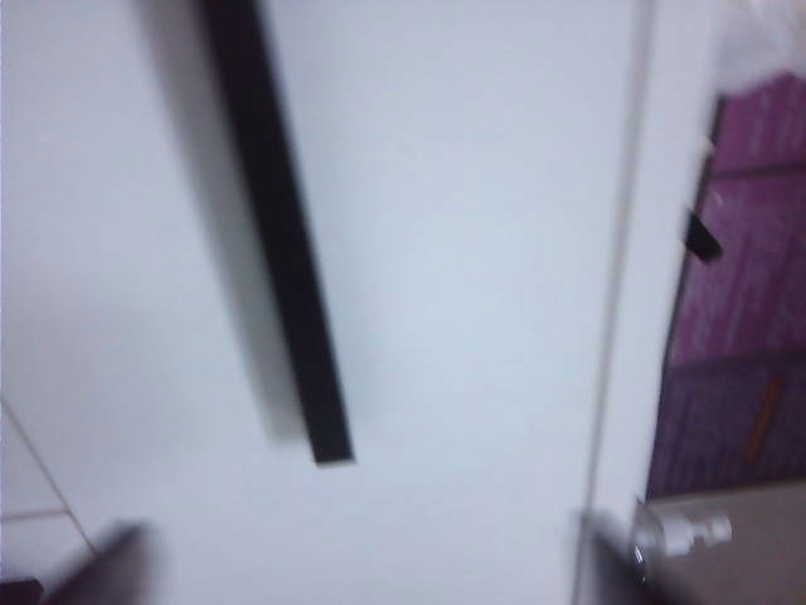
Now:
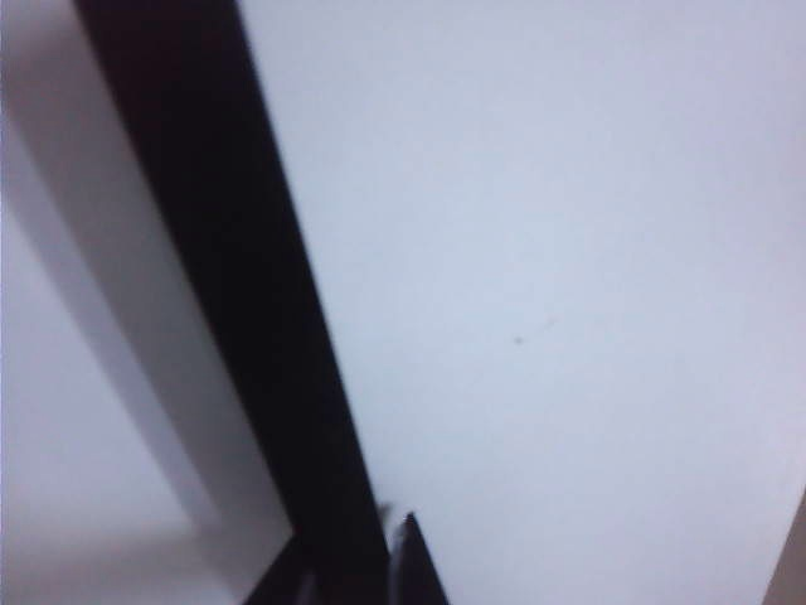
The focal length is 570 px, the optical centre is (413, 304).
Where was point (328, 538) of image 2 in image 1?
on the gripper
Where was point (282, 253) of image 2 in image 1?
moved
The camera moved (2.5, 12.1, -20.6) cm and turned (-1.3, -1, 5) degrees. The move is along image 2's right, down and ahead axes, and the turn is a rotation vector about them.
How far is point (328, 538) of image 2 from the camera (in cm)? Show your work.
Same point in image 1: it moves with the camera, so can't triangulate
Depth by eye ~ 9.0 cm
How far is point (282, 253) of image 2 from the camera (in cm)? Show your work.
Same point in image 1: it moved, so can't triangulate
Depth by eye ~ 7.7 cm
